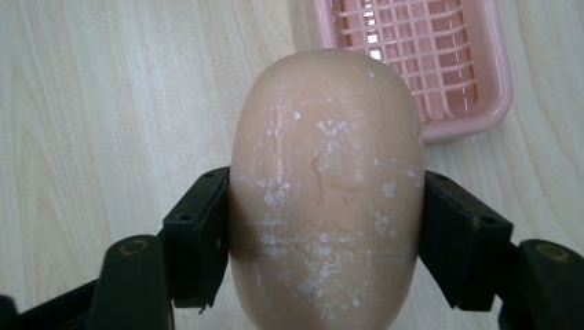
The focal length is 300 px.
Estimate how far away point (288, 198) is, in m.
0.07
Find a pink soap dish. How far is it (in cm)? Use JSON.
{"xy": [434, 37], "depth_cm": 15.6}
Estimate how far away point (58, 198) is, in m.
0.18
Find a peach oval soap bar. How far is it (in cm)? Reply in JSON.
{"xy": [327, 189], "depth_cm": 6.8}
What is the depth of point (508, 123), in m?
0.17
